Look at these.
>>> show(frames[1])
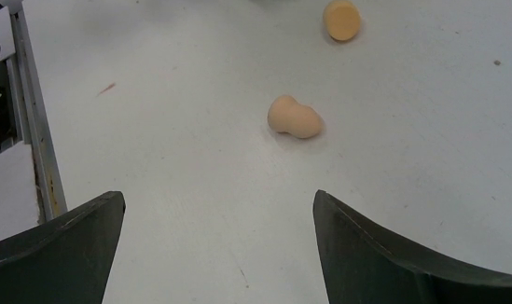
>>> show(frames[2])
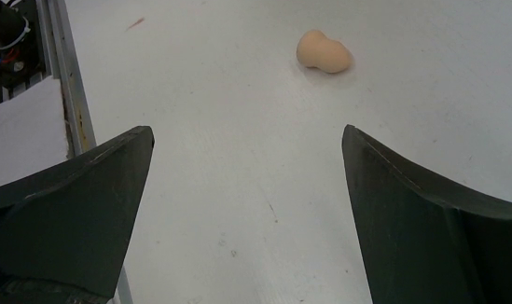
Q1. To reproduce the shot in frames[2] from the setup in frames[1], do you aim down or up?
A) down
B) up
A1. A

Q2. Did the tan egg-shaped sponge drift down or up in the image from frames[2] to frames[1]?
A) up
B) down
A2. B

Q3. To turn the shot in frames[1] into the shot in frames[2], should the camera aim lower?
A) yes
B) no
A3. A

